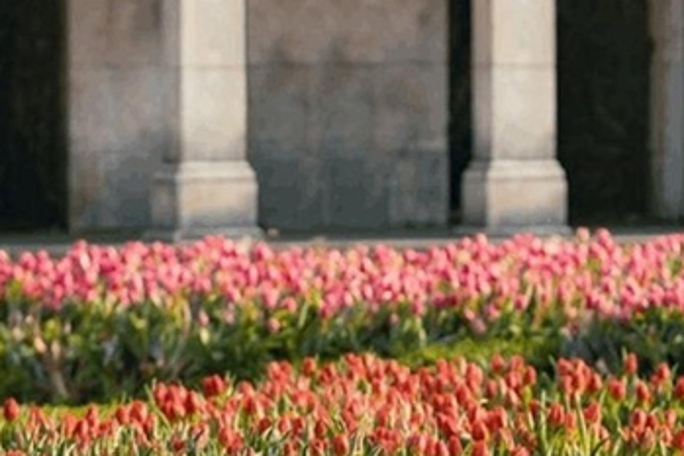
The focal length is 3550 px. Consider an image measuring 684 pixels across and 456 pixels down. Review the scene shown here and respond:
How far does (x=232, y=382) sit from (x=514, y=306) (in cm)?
255

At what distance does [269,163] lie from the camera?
26104 mm

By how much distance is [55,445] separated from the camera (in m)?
12.7

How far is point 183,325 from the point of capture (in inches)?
684

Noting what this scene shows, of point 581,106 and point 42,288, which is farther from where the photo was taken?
point 581,106

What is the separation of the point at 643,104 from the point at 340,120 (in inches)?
99.2

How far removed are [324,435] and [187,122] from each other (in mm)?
10175

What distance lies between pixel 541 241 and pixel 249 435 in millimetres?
7169

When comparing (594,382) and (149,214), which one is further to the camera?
(149,214)

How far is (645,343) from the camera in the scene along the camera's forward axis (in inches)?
663

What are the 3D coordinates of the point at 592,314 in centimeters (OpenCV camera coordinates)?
(123, 42, 1739)

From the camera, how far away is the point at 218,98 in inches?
924

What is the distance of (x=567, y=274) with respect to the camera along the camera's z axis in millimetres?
18799

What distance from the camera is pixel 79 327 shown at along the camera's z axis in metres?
17.7

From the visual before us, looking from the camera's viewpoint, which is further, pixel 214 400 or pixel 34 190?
pixel 34 190

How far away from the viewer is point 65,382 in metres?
17.3

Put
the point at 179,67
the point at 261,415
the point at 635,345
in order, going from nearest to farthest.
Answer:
1. the point at 261,415
2. the point at 635,345
3. the point at 179,67

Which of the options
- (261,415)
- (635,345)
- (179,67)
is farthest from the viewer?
(179,67)

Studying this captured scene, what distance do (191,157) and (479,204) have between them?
1.98m

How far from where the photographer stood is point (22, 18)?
26561 mm

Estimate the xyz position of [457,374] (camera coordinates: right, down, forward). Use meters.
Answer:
(0.50, 0.64, 15.45)

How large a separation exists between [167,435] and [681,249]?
7.08m

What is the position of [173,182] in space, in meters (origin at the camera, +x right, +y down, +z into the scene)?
(-1.11, -0.30, 23.29)
